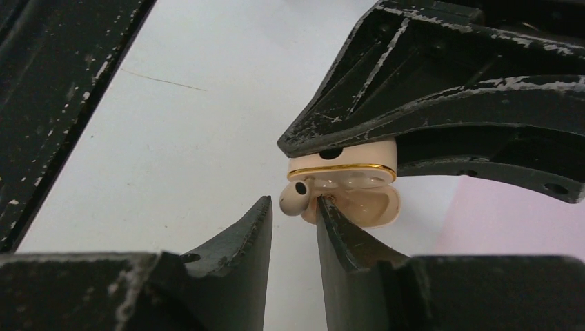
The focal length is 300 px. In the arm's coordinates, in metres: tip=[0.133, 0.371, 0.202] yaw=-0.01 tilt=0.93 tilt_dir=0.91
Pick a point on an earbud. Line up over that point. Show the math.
Earbud: pixel (295, 196)
Where the gripper would land: (293, 200)
Error right in the picture ~ -0.004 m
Error up in the picture ~ 0.004 m
Picture right, in the arm's axes = (cos(yaw), sin(yaw)) = (cos(-0.01), sin(-0.01)) = (1.000, -0.010)
Picture up, in the arm's axes = (-sin(yaw), cos(yaw)) = (0.010, 1.000)
Move = error right * picture right + error up * picture up = -0.004 * (1.000, -0.010) + 0.004 * (0.010, 1.000) = (-0.004, 0.004) m
New position = tip + move = (0.133, 0.371) + (-0.004, 0.004) = (0.129, 0.375) m
Distance to move = sqrt((-0.004)**2 + 0.004**2) = 0.006 m
Already lined up (within 0.02 m)? 0.006 < 0.02, so yes
